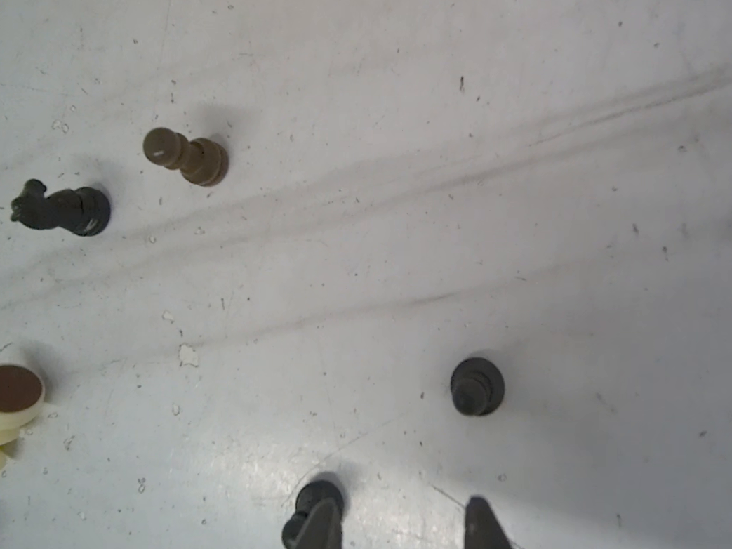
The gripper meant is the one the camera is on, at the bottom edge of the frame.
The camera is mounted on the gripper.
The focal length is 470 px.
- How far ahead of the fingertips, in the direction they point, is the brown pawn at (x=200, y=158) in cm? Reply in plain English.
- About 9.2 centimetres, forward only.
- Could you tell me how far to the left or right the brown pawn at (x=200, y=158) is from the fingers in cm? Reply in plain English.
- Best guess: 6.8 centimetres left.
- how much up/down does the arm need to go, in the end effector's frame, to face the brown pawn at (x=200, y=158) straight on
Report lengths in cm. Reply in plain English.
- You need 4.5 centimetres up.
